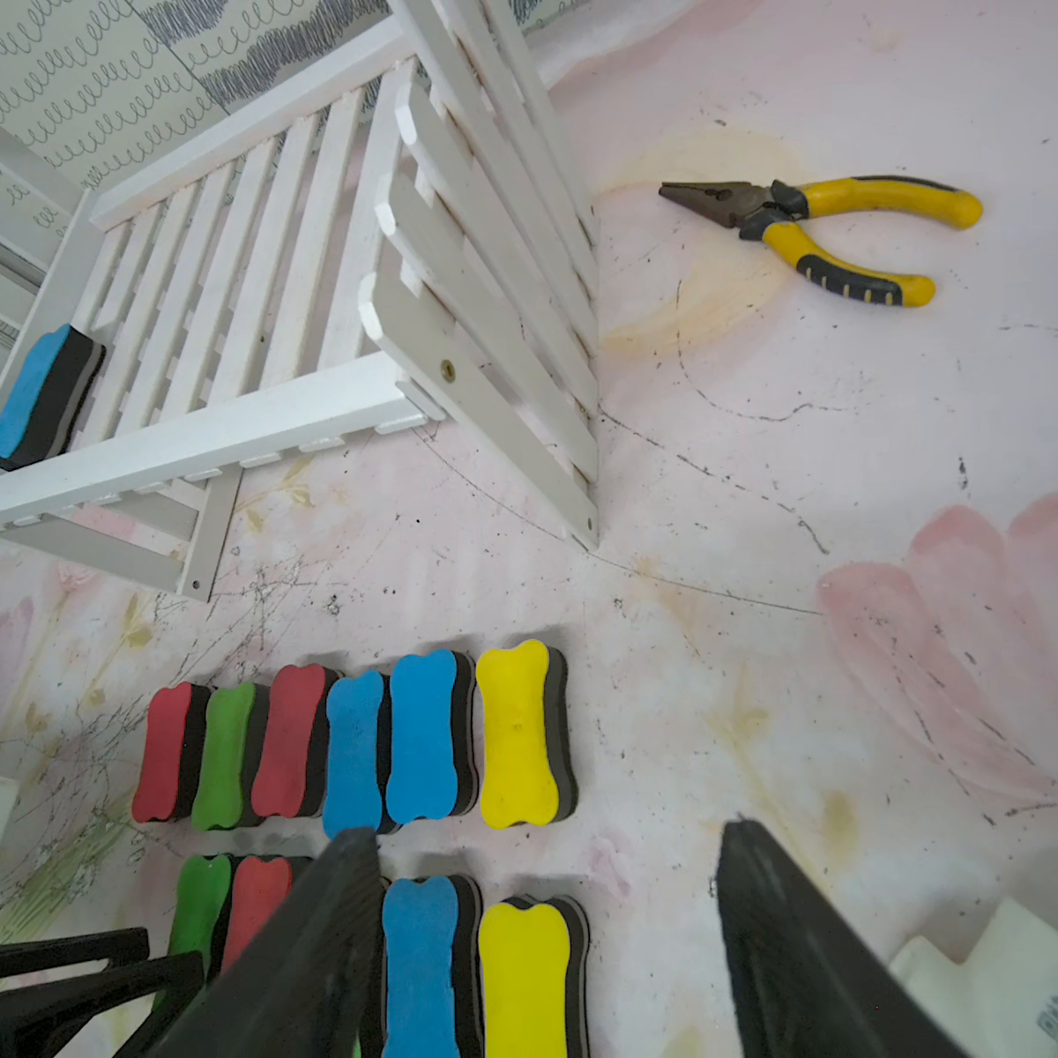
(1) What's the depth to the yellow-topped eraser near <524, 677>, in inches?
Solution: It's about 10.3 in away.
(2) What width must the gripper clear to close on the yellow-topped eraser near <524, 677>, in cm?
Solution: 3.6 cm, roughly.
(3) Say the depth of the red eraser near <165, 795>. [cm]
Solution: Approximately 33.6 cm.
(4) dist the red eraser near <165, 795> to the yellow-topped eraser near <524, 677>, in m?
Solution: I get 0.233 m.
